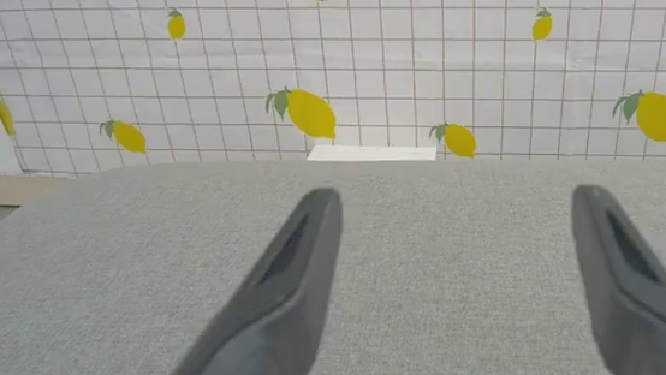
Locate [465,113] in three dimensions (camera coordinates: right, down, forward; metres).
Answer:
(0.224, -0.127, 0.964)

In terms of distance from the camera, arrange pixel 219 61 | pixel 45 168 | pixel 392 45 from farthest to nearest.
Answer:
pixel 45 168 → pixel 219 61 → pixel 392 45

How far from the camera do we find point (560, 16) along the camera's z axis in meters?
0.852

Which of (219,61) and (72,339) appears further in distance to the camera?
(219,61)

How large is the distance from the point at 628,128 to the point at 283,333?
0.973 metres

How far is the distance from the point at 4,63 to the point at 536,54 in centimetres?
92.2

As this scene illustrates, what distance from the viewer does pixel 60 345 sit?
337 mm

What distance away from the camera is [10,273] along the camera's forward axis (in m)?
0.416

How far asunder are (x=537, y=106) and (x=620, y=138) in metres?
0.154

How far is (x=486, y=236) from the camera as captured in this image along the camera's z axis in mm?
362

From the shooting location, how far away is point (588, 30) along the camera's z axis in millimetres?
853

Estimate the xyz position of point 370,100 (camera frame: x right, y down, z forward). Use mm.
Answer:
(66, -150, 992)

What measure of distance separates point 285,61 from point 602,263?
94.2 centimetres

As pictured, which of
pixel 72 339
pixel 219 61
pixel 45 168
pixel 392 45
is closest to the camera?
pixel 72 339

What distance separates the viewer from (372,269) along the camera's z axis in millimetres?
348

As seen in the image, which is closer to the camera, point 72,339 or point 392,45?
point 72,339

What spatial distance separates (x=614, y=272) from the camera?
8.1cm

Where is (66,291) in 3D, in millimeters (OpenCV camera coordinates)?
(-157, 62, 381)

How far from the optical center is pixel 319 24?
0.948 metres

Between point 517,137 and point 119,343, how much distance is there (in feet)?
2.565

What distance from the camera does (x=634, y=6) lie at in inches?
32.26

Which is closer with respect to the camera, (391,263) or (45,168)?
(391,263)

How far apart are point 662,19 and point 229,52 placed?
70.0cm
